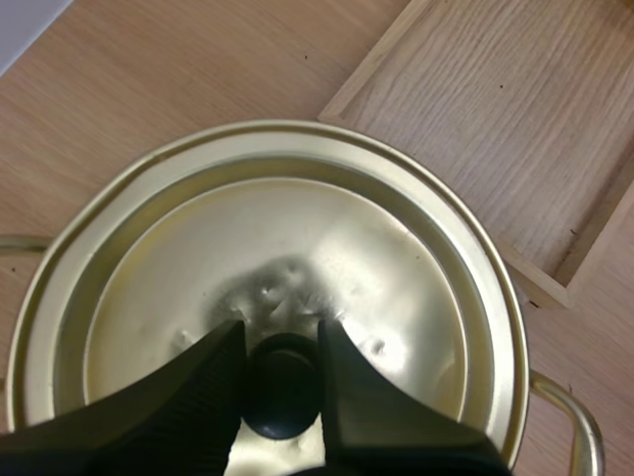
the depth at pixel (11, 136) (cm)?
20.7
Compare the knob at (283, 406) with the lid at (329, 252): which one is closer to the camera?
knob
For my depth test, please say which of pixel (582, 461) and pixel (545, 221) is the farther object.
pixel (545, 221)
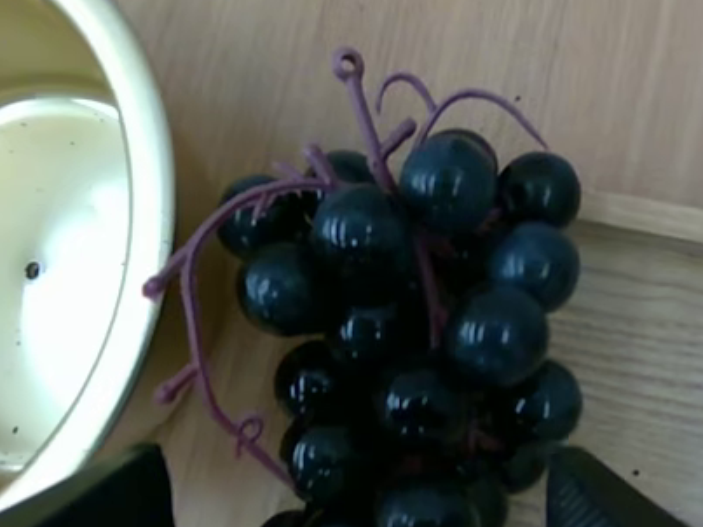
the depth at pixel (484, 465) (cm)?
14.9
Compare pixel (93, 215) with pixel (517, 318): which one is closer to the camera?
pixel (517, 318)
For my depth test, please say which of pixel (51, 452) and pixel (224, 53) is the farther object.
pixel (224, 53)
